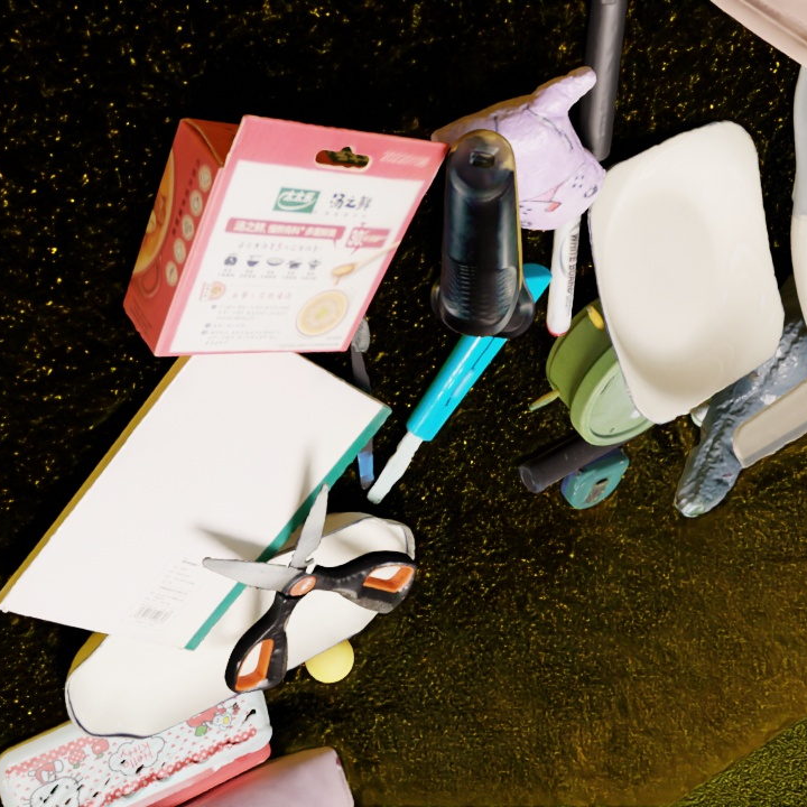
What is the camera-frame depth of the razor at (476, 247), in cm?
53.5
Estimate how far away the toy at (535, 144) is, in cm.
54.2
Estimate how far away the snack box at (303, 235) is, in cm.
48.2
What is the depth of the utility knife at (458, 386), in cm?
68.1
